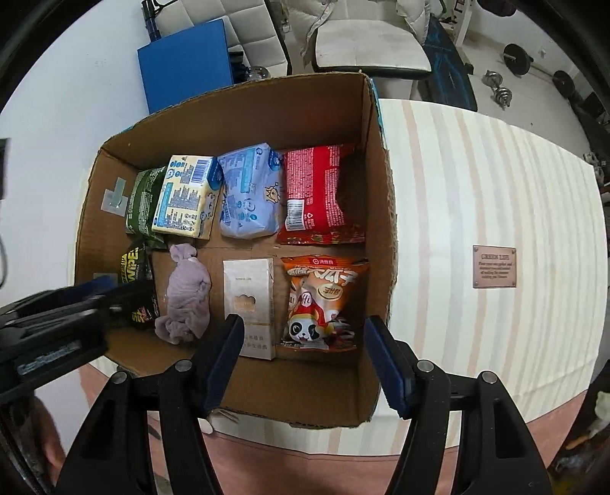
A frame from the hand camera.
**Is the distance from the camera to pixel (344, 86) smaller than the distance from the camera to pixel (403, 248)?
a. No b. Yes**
b.

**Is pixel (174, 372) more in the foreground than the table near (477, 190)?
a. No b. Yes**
b.

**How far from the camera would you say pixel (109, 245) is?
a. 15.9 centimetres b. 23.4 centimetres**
b.

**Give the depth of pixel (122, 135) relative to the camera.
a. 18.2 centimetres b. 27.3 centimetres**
a.

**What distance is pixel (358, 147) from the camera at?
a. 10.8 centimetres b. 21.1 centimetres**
b.

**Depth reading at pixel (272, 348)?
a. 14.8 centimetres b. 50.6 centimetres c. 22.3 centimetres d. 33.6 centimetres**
c.

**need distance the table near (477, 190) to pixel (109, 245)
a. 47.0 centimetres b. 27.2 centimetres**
a.

